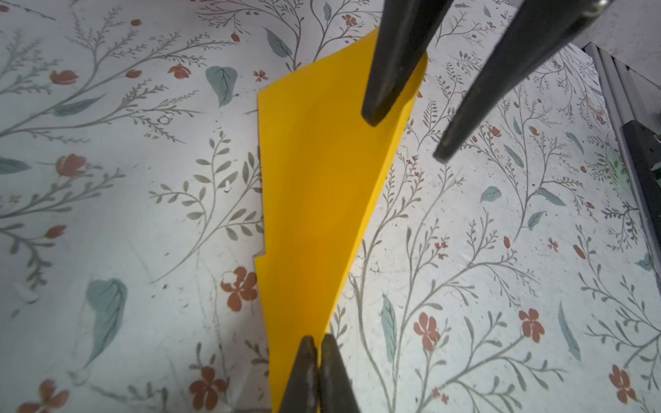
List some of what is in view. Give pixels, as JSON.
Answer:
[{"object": "paper plane", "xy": [320, 195]}]

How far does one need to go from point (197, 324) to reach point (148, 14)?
0.623 ft

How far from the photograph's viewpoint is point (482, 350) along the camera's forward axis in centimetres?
13.9

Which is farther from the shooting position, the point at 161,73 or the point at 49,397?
the point at 161,73

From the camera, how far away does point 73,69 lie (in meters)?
0.132

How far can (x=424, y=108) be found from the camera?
0.218 meters

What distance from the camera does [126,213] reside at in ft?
0.366

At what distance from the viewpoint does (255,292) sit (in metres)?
0.115

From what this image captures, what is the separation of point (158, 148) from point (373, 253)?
4.91 inches

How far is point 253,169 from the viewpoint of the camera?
14.1cm

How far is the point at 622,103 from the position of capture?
14.26 inches

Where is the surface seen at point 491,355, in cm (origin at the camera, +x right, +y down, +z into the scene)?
(8.5, 7.4, 14.0)

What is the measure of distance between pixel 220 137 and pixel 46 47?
0.339ft

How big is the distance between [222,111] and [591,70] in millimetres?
526

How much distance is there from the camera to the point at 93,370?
0.087 m

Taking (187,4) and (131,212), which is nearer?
(131,212)

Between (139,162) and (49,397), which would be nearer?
(49,397)

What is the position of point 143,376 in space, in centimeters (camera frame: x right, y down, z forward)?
(-6.8, 5.8, 9.1)
